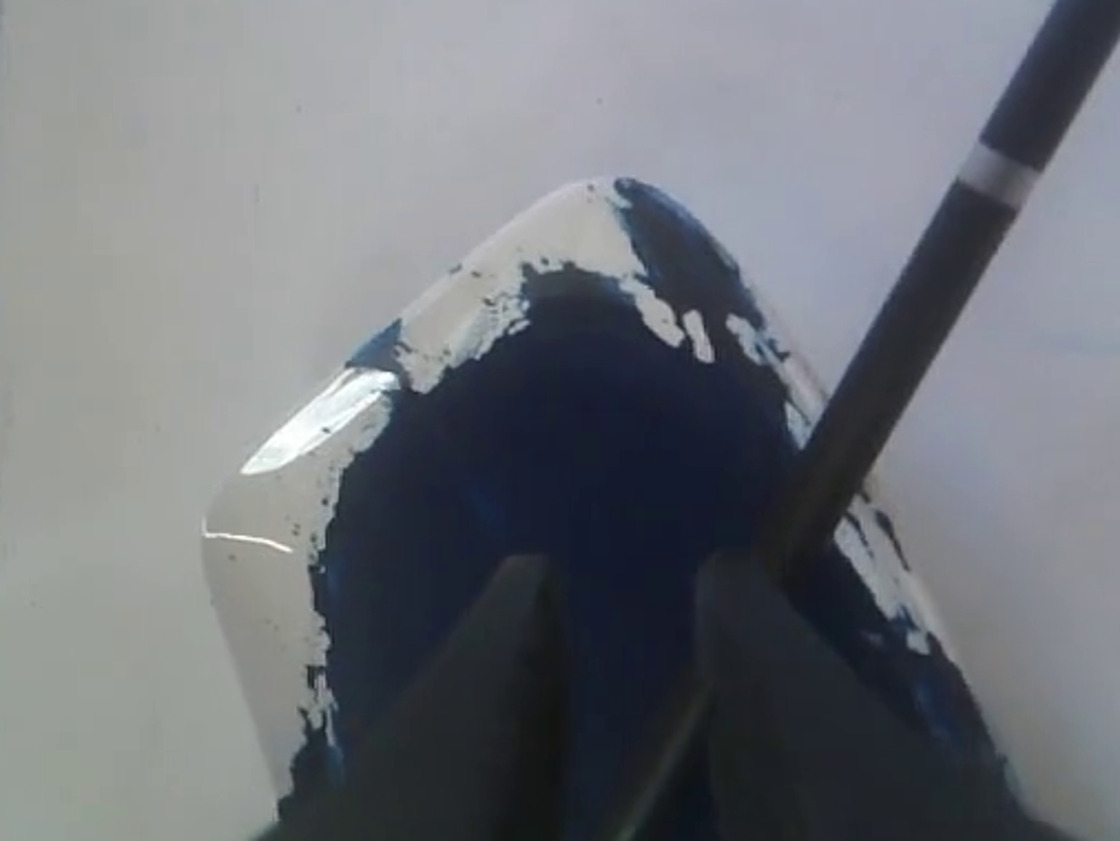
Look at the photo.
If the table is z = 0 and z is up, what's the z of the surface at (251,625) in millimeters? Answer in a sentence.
It's 20 mm up.
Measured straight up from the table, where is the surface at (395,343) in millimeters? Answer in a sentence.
Its height is 18 mm.
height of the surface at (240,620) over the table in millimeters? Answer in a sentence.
It's 22 mm up.
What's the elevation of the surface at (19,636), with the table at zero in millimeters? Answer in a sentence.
Its height is 0 mm.
